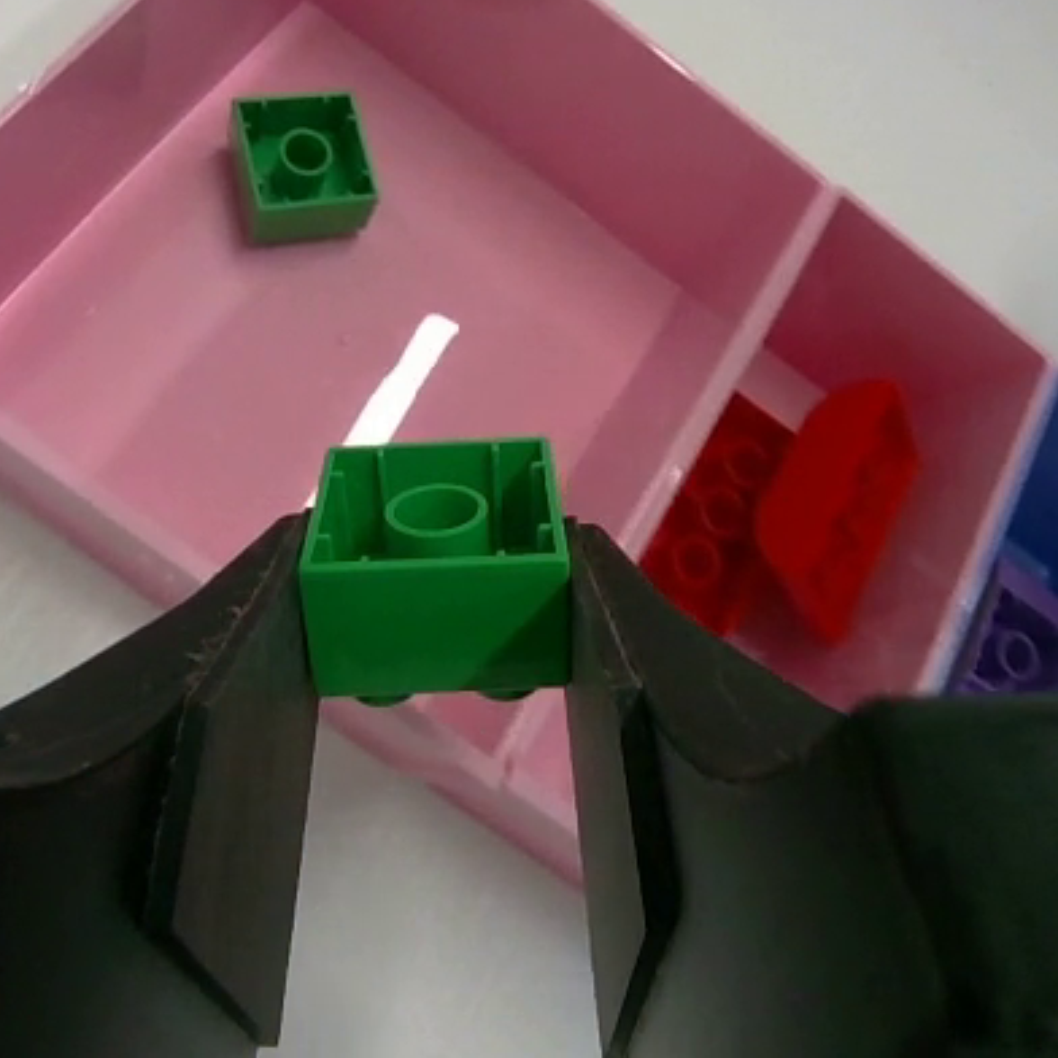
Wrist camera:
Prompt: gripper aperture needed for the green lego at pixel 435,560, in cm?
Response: It measures about 3.1 cm.

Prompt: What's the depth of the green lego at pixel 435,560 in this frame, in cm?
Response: About 12.4 cm.

